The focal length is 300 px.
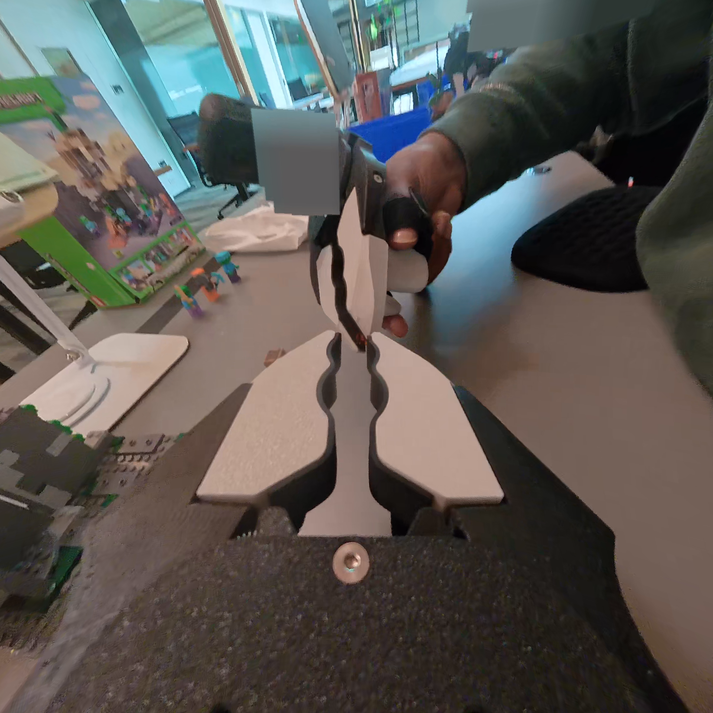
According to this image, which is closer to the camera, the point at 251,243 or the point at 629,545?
the point at 629,545

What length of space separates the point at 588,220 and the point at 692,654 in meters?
0.324

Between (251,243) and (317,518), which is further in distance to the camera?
(251,243)

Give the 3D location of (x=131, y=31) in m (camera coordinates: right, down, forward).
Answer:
(-3.152, -4.555, 4.187)

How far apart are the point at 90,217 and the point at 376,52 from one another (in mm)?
5774

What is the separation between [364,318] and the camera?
0.525ft

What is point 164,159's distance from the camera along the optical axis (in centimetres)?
497.5

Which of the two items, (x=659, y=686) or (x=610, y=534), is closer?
(x=659, y=686)

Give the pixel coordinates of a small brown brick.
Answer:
(274, 355)

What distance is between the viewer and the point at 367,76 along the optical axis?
0.839m

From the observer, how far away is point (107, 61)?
4213 millimetres

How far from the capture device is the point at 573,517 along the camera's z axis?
0.060 m

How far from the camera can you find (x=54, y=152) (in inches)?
14.93

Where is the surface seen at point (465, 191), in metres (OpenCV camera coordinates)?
(0.090, -0.136, 0.248)

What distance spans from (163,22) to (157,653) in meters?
7.069

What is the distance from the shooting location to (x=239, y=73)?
4.188 meters

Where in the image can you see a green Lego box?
(96, 193)

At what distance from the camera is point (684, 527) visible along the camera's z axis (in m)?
0.133

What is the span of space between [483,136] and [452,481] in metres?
0.275
